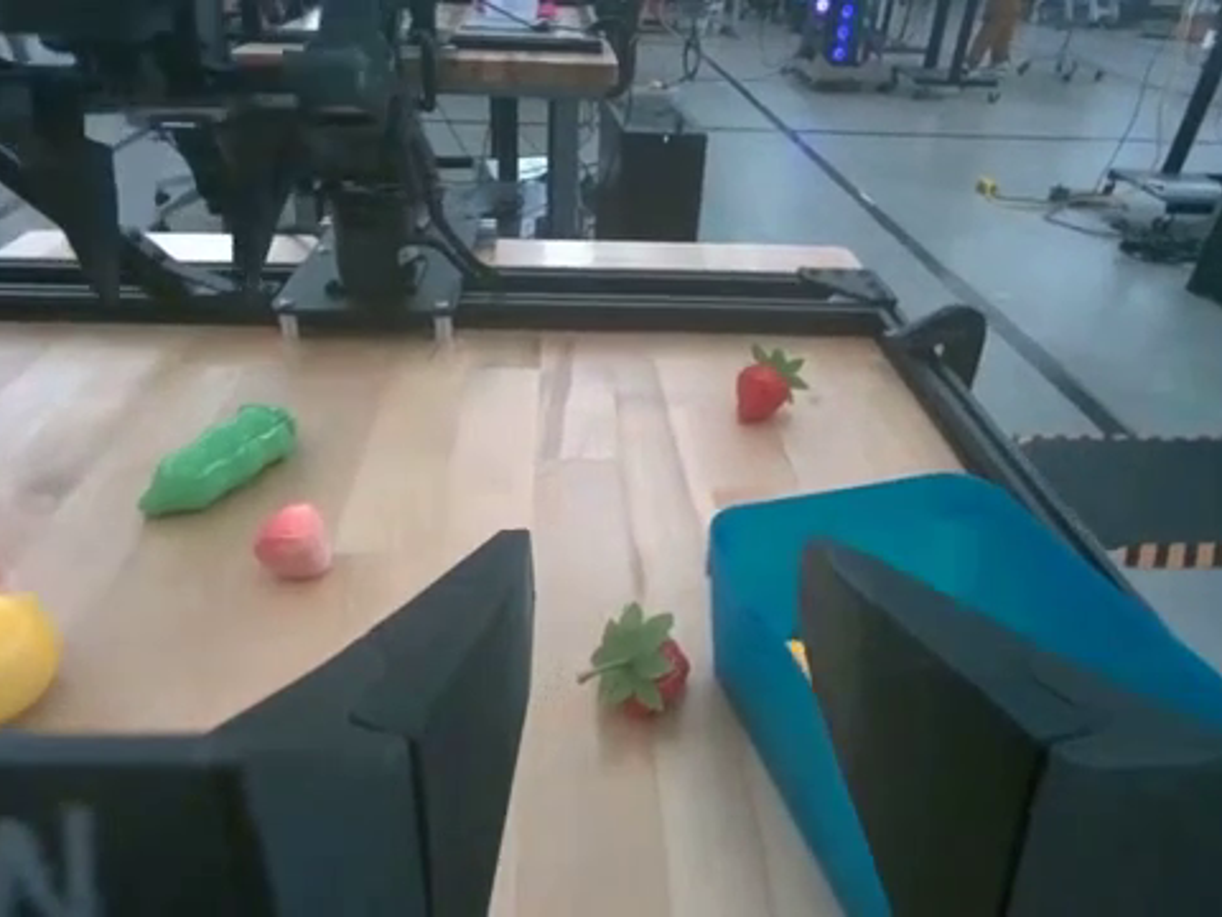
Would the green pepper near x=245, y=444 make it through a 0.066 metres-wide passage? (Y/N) Y.
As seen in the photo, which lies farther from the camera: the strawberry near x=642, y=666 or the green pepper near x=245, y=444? The green pepper.
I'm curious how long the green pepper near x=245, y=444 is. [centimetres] 8.5 centimetres.
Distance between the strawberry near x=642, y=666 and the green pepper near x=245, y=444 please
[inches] 9.5 inches.
